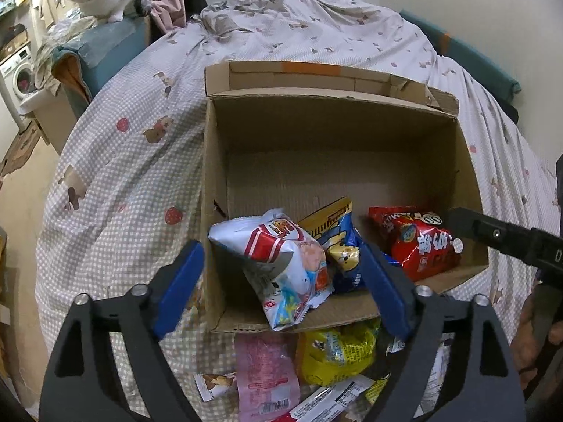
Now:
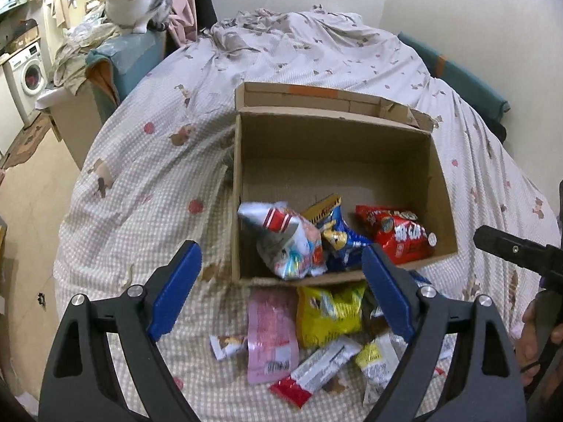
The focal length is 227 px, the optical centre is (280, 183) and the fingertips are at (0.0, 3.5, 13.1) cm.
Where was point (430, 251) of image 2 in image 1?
[456, 261]
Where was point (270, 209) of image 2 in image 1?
[254, 231]
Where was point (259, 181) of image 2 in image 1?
[248, 183]
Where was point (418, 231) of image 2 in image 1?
[444, 239]
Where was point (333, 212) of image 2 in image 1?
[341, 221]
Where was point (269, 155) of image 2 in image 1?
[260, 147]
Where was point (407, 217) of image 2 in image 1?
[431, 221]
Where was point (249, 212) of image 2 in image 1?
[224, 236]
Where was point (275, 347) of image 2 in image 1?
[270, 388]
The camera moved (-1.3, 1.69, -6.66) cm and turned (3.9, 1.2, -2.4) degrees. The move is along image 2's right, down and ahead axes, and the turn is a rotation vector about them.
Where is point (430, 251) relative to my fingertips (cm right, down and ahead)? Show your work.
Match in image 1: (456, 261)
Lens distortion: too large to triangulate
Depth by eye ≈ 26.4 cm
Right of the camera ≈ 21.6 cm
Down from the camera ≈ 9.8 cm
From the fingertips = (right, down, depth) - fingertips = (21.6, 9.8, 26.4) - (0.0, 3.5, 13.1) = (21.6, 6.3, 13.3) cm
Between the fingers? no
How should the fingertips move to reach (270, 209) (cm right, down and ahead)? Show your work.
Match in image 1: (254, 231)
Lens distortion: small
With the camera's turn undone = (254, 231) rotated by (-3.9, -1.2, 2.4) degrees = (246, 246)
Shift in y = 246 - 209 = 37 px
Pixels from centre = 246 - 183 = 63 px
Depth = (focal length × move down - pixels from centre × move ahead) / shift = (227 × 1.69 - 63 × (-6.66)) / 37 = (383.63 - (-419.58)) / 37 = 803.21 / 37 = 21.7 cm
Right of the camera = (x - centre x) × depth / focal length = (270 - 280) × 21.7 / 227 = -1.0 cm
Down from the camera = (y - centre y) × depth / focal length = (209 - 183) × 21.7 / 227 = 2.5 cm
From the fingertips = (right, down, depth) - fingertips = (-1.0, 2.5, 21.7) - (0.0, 3.5, 13.1) = (-1.0, -1.0, 8.6) cm
Between the fingers? no
